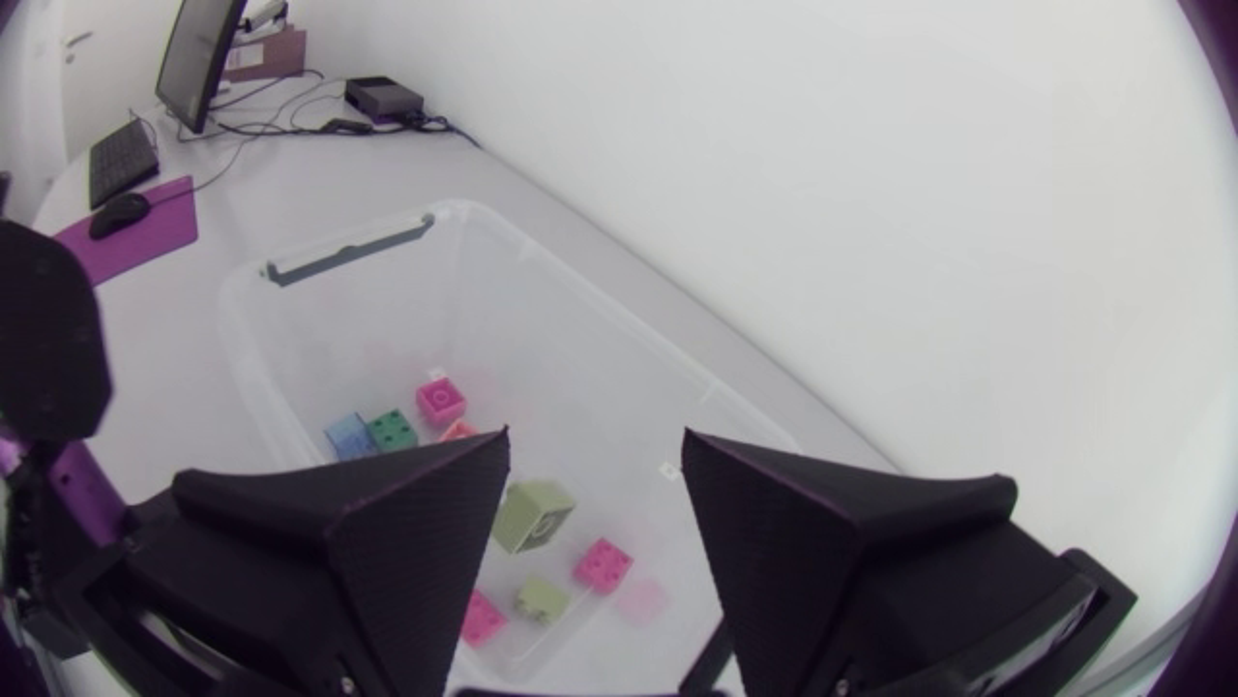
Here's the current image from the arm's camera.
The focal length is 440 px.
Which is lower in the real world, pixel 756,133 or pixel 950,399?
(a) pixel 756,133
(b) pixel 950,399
b
